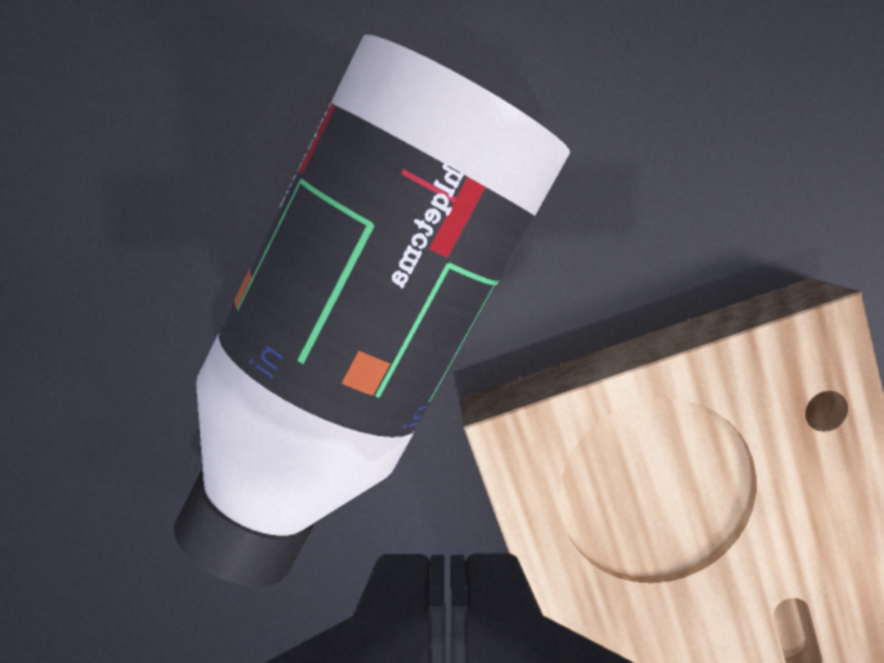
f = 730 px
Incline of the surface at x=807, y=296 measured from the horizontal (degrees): 90
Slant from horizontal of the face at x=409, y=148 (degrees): 14
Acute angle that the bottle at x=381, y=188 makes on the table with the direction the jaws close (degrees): 61
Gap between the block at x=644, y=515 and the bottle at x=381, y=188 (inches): 0.4
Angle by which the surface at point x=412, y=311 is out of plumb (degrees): 67
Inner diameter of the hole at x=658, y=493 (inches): 1.9
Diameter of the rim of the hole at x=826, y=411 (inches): 0.4
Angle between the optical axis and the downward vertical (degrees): 13
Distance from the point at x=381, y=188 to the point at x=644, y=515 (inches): 4.3
